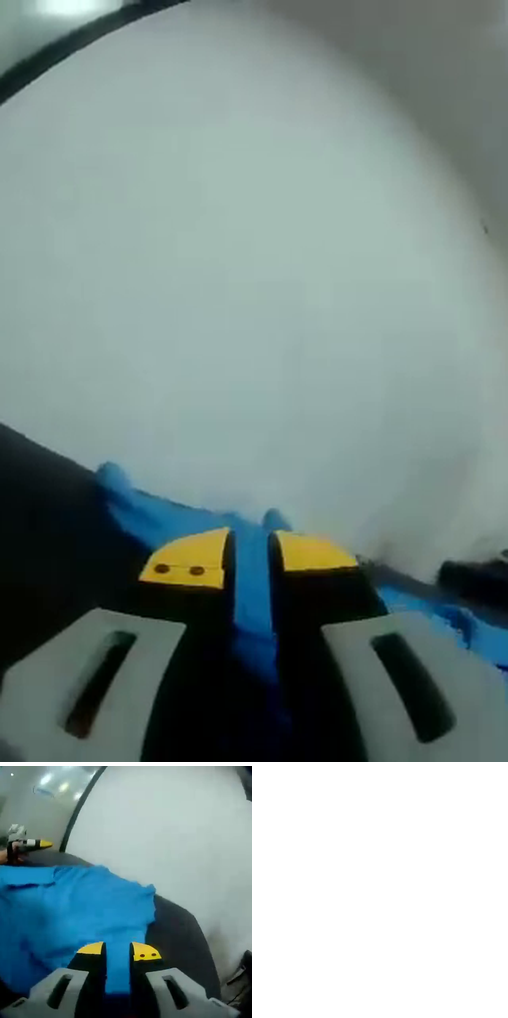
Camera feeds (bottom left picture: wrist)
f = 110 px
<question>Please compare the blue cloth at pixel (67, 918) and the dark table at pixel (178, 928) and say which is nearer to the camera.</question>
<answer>The blue cloth.</answer>
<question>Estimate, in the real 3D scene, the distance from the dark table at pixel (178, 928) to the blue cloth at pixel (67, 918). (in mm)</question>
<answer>About 305 mm.</answer>
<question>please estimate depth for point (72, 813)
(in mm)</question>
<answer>About 823 mm.</answer>
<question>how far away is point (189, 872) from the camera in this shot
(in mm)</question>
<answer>About 556 mm.</answer>
